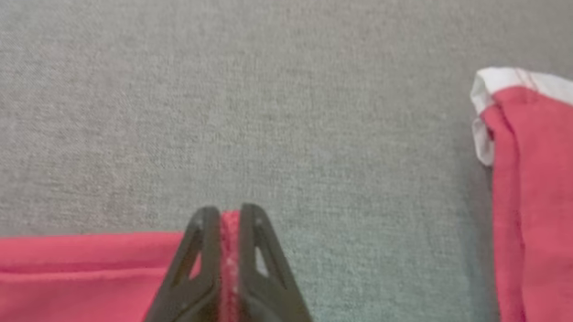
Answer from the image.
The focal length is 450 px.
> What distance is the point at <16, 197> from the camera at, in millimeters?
It's roughly 153 mm from the lens.
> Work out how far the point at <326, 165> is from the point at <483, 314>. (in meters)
The distance is about 0.076 m.
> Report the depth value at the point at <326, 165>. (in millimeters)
Approximately 182 mm.
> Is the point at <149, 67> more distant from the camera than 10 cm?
Yes.
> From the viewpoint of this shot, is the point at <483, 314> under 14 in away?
Yes.
